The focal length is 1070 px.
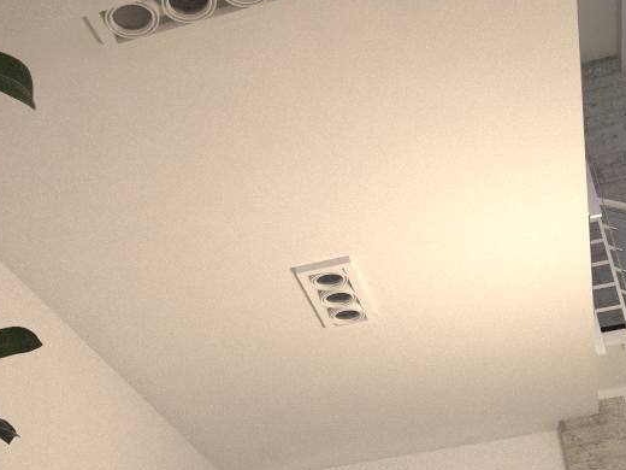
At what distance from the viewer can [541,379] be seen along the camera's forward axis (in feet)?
20.6

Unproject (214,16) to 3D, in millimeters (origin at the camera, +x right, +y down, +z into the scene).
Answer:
(-315, -698, 3429)

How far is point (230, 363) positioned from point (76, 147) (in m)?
2.06

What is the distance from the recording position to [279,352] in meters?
5.65

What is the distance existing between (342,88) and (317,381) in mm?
2545

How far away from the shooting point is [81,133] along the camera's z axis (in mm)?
3906

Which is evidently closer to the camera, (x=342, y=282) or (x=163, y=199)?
(x=163, y=199)

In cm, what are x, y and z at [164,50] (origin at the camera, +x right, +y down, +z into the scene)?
(-50, -62, 358)

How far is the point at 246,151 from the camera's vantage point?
4.11m

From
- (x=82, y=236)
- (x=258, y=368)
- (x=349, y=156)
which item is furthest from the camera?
(x=258, y=368)

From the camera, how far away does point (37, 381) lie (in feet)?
15.4

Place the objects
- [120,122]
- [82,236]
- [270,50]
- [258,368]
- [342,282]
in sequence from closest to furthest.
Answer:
[270,50]
[120,122]
[82,236]
[342,282]
[258,368]

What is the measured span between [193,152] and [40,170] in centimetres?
60

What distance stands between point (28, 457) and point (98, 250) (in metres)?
0.94

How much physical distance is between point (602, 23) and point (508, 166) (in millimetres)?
3874

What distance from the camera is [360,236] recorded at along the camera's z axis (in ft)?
15.5

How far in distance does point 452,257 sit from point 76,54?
2.13 meters

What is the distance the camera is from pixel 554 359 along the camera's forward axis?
606cm

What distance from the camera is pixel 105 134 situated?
392cm

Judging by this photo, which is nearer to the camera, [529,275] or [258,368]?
[529,275]

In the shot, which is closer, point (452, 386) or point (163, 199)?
point (163, 199)

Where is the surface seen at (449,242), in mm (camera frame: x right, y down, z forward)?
(610, 37, 4849)

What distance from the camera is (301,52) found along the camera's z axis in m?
3.67
